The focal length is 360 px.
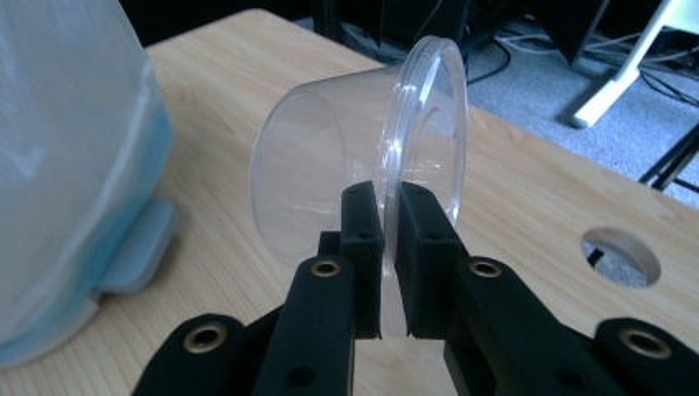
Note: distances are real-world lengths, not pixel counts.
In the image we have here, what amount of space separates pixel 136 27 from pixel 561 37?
1558 millimetres

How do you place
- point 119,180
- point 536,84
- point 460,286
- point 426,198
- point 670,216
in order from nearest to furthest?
point 460,286 → point 426,198 → point 119,180 → point 670,216 → point 536,84

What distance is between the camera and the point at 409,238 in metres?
0.09

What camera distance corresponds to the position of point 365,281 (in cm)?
8.0

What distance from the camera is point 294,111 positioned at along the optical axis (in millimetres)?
185

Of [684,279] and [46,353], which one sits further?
[684,279]

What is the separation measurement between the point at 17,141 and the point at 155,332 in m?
0.13

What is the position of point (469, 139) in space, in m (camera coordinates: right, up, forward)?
(0.114, 0.055, 0.335)

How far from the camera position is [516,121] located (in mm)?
1323

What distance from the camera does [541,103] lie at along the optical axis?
1.40 metres

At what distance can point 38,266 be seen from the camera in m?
0.17

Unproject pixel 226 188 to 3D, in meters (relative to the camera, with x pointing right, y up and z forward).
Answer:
(-0.102, 0.008, 0.301)

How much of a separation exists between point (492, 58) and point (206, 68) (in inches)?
60.29

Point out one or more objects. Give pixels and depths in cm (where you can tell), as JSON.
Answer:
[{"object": "bin", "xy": [73, 165], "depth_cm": 17.1}, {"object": "table", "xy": [620, 254], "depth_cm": 27.1}, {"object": "cup", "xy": [363, 165]}]

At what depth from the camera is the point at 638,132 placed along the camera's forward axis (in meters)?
1.26

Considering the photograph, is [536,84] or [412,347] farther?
[536,84]

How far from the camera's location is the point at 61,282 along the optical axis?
0.599ft

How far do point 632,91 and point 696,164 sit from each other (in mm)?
441
